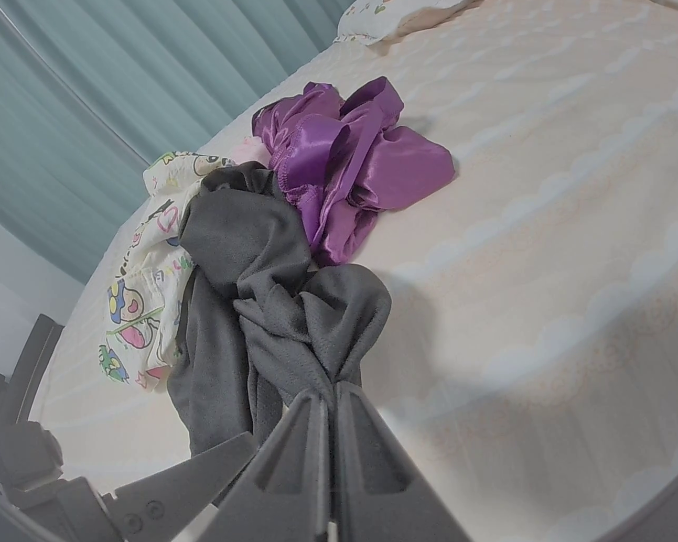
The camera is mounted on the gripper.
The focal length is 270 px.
[INFO] viewer distance to the point at (431, 291): 6 inches
[INFO] the point at (273, 458) or the point at (227, 361) farther away: The point at (227, 361)
[INFO] the point at (213, 56) distance from viewpoint: 42 inches
[INFO] the point at (413, 4) camera depth: 15 inches
[INFO] the point at (413, 4)–the point at (530, 34) distance: 12 inches
[INFO] sensor-to-point at (256, 356) distance: 6 inches
